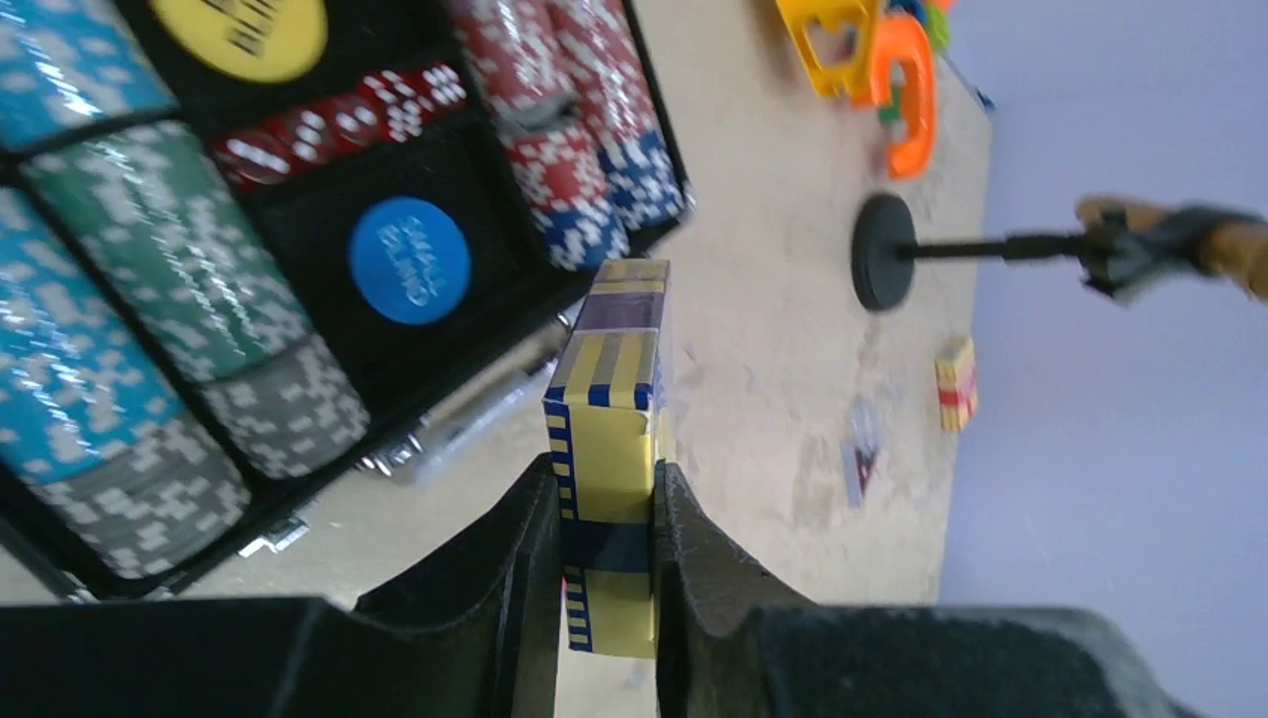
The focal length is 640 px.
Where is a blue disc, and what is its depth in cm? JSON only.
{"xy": [407, 253], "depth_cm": 25.5}
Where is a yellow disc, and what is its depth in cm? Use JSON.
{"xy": [257, 38], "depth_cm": 21.2}
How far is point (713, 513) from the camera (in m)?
0.442
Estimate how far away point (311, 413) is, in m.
0.202
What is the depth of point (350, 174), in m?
0.238
